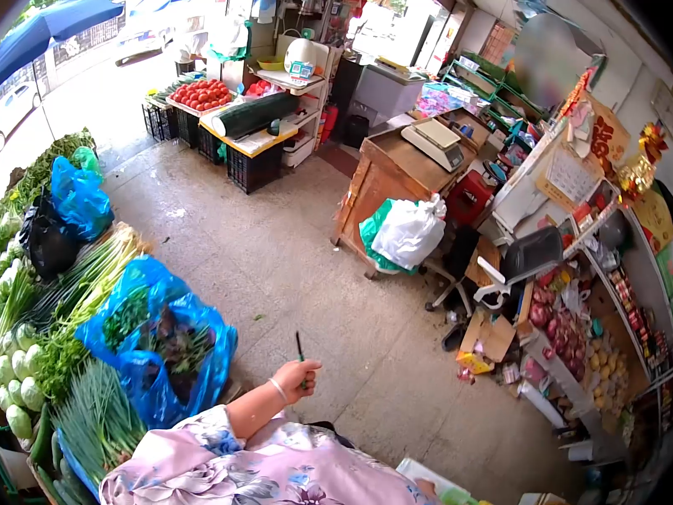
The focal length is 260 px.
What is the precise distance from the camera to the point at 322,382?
1.246m

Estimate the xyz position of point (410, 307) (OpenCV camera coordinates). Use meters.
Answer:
(0.485, 0.360, 1.632)

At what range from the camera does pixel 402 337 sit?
151.1cm

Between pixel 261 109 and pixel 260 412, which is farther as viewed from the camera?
pixel 261 109

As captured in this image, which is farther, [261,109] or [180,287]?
[261,109]

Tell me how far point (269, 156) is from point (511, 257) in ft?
5.990

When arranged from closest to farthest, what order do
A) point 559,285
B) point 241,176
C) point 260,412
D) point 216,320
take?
point 260,412
point 216,320
point 559,285
point 241,176

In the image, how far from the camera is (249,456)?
23.0 cm

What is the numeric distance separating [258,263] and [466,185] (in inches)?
71.03

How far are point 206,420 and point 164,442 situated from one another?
0.132 m

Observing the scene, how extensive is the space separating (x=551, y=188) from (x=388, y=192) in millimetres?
1086

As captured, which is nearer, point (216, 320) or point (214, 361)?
point (214, 361)

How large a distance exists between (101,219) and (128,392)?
765 millimetres

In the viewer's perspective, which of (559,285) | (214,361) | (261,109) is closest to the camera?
(214,361)

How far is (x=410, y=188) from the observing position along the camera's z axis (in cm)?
112.3

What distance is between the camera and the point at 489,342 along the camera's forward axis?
1.356 m

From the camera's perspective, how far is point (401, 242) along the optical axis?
119.0 cm

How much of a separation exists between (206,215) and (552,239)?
2297 millimetres

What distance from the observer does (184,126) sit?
182.2 centimetres

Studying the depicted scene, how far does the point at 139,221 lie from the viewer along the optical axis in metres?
1.526

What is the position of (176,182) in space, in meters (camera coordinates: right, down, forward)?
(-1.292, -0.586, 1.770)

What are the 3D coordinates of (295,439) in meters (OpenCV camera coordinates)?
(-0.062, 0.284, 0.317)

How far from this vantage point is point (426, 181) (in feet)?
3.664
